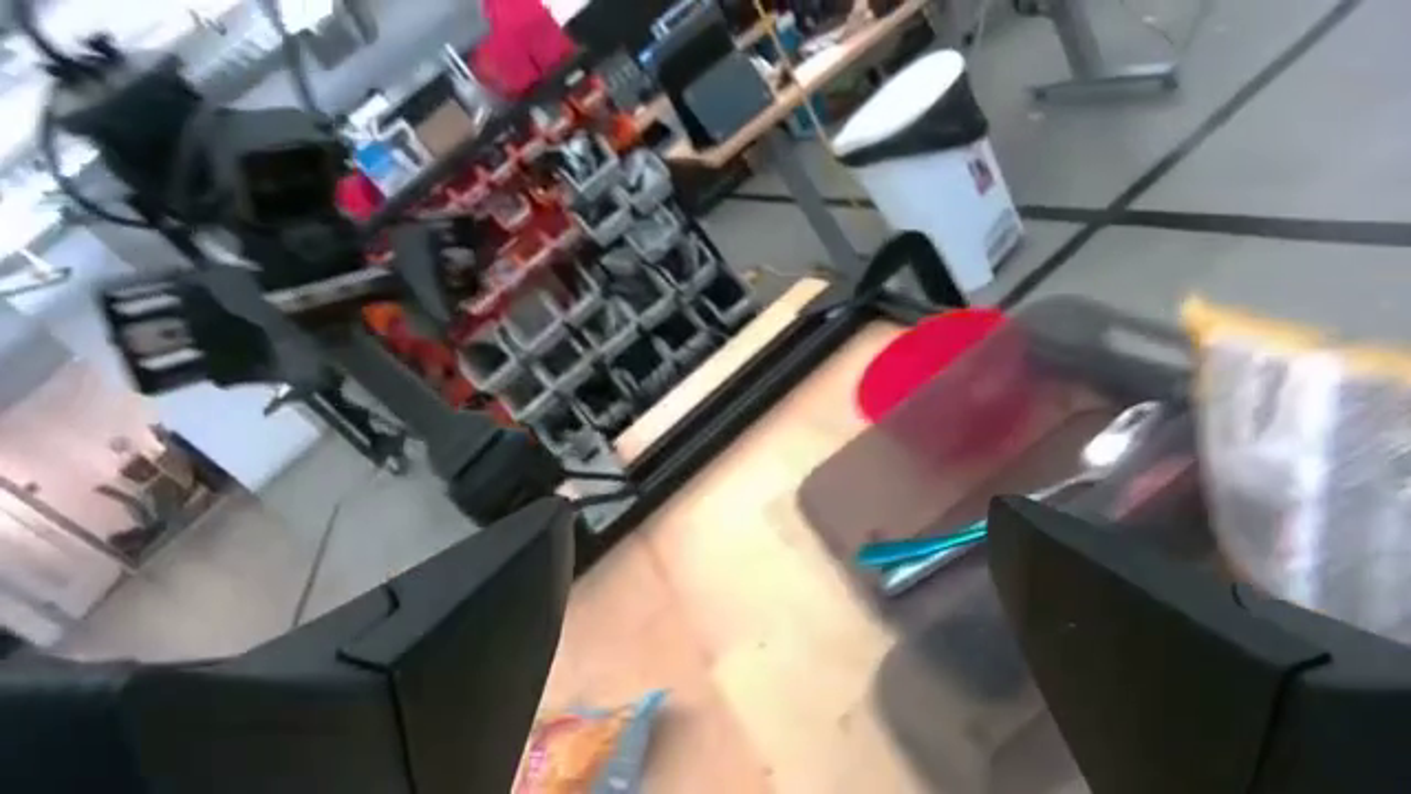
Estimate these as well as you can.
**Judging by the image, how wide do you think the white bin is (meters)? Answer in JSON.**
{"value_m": 0.36}

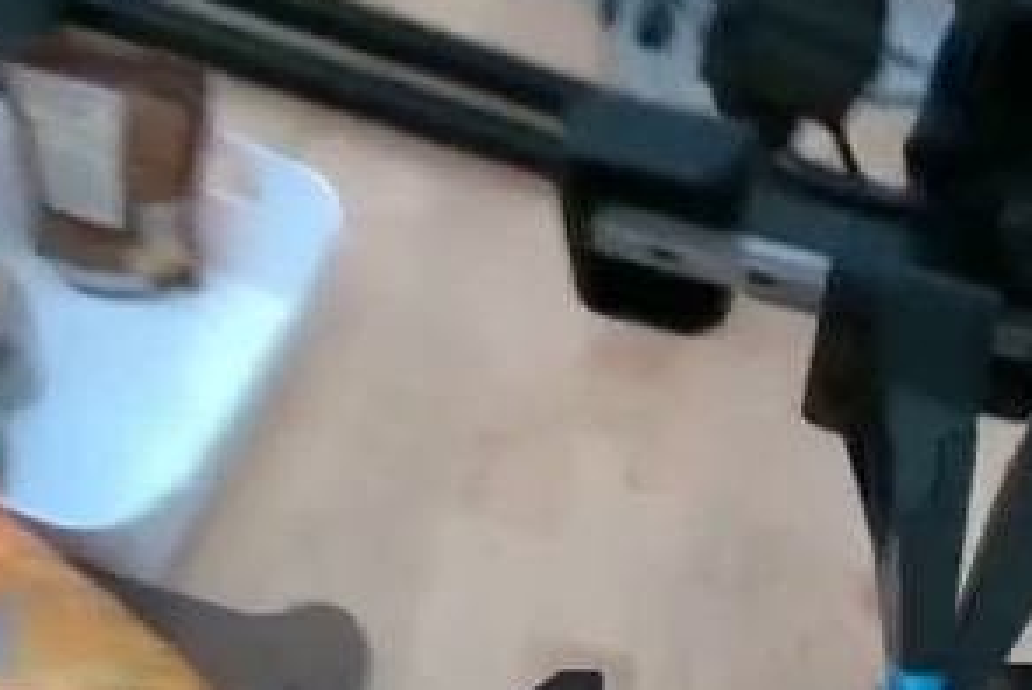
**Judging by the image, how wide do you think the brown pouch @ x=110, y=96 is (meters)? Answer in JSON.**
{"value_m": 0.07}

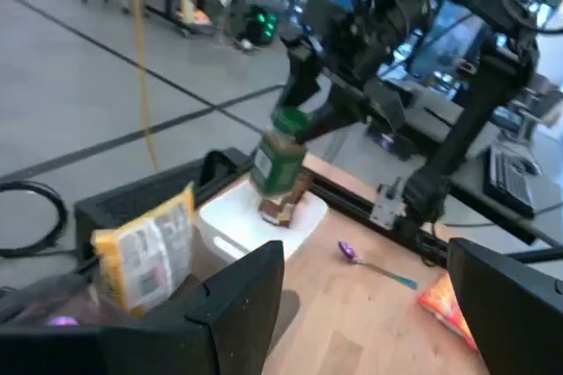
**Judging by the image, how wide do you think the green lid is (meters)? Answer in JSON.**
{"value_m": 0.04}

